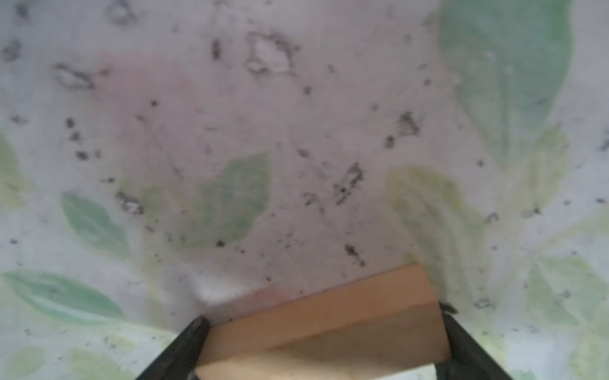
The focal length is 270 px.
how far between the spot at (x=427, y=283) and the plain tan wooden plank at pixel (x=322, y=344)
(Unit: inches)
My estimate is 1.4 in.
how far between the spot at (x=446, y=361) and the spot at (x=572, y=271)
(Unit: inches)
My estimate is 2.0 in.
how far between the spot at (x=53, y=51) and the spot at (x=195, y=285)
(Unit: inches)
My estimate is 2.7 in.
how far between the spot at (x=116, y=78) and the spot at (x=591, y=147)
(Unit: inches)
My estimate is 4.8 in.
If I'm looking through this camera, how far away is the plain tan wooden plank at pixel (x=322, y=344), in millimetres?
It's about 80 mm away.
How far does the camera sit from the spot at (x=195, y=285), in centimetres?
The depth is 9.2 cm.
